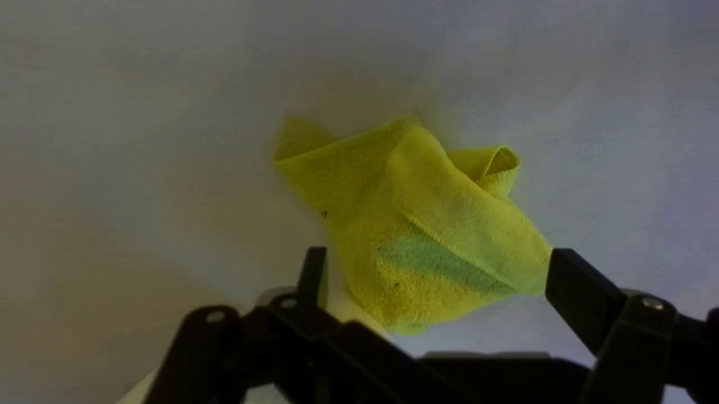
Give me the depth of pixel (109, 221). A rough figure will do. approximately 0.45 metres
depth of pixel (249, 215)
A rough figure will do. approximately 0.40 metres
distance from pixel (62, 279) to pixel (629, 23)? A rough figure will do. approximately 0.62 metres
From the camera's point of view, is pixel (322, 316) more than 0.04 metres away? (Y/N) Y
